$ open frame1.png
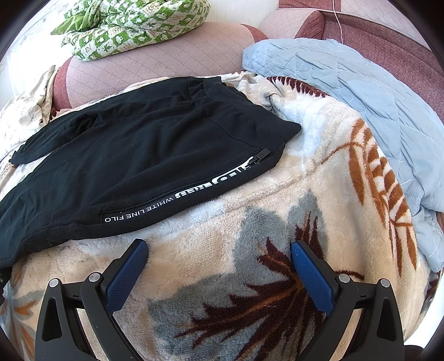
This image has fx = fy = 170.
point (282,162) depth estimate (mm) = 162
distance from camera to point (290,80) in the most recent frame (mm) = 240
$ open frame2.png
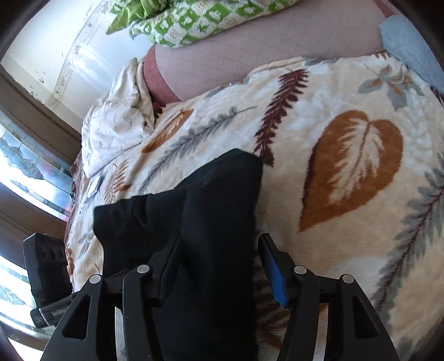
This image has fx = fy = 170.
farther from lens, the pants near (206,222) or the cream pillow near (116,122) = cream pillow
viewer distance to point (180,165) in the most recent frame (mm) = 271
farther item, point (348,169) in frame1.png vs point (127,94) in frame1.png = point (127,94) in frame1.png
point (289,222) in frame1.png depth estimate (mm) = 120
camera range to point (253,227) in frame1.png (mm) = 118
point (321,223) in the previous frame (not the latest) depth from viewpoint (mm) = 115
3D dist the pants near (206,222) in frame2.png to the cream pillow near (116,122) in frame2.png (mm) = 451
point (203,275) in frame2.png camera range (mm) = 100
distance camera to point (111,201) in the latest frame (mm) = 356
